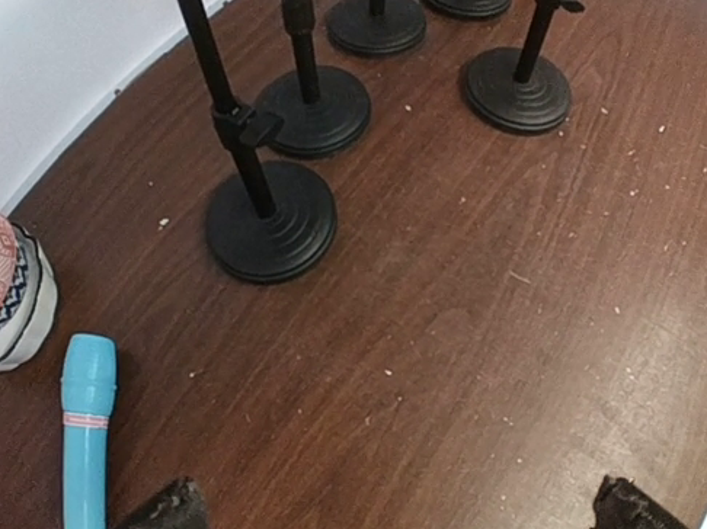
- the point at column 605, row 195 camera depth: 0.40 metres
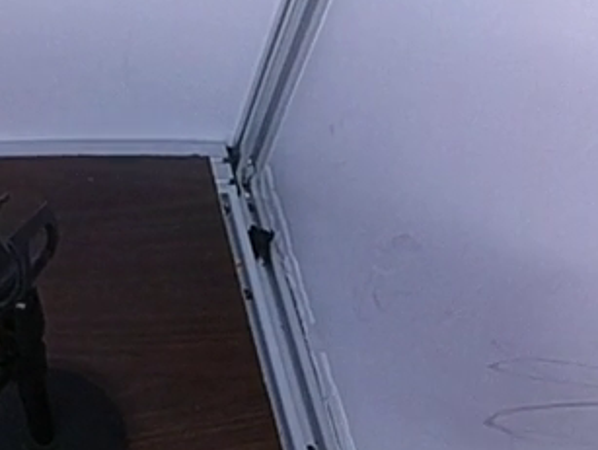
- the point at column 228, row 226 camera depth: 0.62 metres
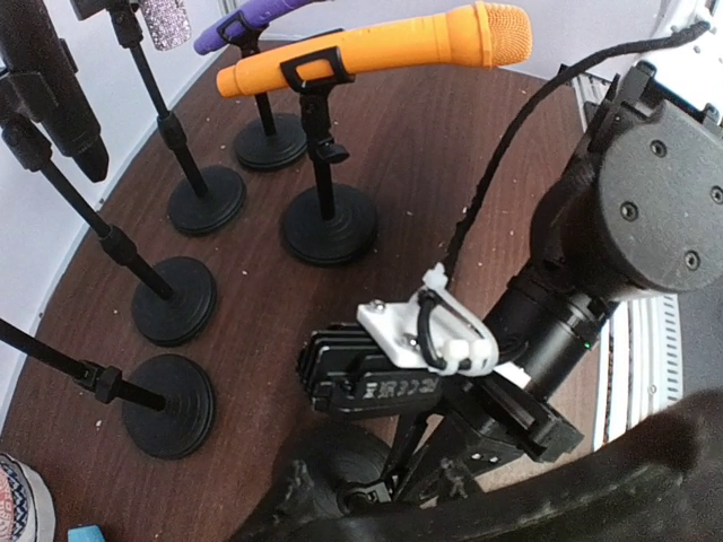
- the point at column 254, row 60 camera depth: 0.24 metres
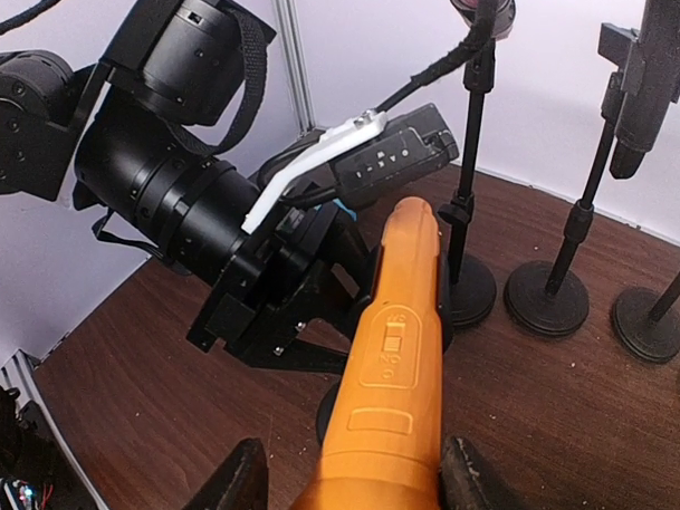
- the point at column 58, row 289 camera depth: 0.48 metres
